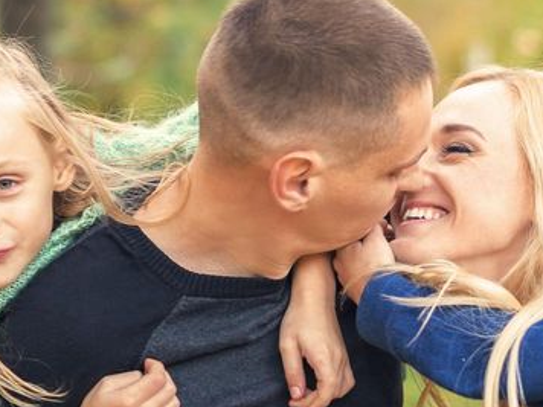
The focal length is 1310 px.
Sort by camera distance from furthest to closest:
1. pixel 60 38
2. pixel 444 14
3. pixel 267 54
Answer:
1. pixel 444 14
2. pixel 60 38
3. pixel 267 54

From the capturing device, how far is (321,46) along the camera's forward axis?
102 inches

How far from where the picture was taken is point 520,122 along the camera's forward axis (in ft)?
9.66

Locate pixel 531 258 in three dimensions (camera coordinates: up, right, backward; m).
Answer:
(-0.12, 0.58, -2.87)

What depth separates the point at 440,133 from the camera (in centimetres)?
296

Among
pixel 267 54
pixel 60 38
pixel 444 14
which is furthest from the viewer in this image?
pixel 444 14

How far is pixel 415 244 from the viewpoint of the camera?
2.91m

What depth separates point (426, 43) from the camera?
8.83 feet

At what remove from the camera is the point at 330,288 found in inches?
116

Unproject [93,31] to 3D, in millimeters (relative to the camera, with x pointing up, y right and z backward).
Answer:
(2194, -2256, -16860)

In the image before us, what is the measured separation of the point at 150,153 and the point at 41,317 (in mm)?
610

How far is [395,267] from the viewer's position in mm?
2814

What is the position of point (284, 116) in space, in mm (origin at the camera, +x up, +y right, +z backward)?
(174, 26, -2617)

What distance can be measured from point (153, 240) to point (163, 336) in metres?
0.21

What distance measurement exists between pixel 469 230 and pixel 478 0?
1675 centimetres

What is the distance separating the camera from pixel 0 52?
2.95 metres

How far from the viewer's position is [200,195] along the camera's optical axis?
282 cm

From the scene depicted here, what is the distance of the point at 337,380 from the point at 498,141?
647 mm

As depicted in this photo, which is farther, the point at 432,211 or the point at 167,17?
the point at 167,17

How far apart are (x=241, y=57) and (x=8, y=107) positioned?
52cm

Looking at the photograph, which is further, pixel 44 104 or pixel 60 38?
pixel 60 38

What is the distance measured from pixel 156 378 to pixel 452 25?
1648cm

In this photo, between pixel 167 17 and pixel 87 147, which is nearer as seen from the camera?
pixel 87 147
